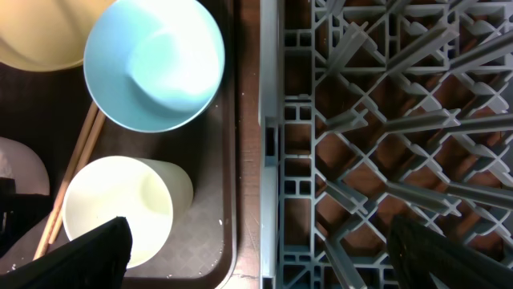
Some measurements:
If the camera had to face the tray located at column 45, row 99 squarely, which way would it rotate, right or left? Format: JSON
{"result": "left"}
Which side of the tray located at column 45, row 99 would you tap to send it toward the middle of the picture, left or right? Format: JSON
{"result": "left"}
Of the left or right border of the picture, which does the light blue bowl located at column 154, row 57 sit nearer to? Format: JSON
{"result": "left"}
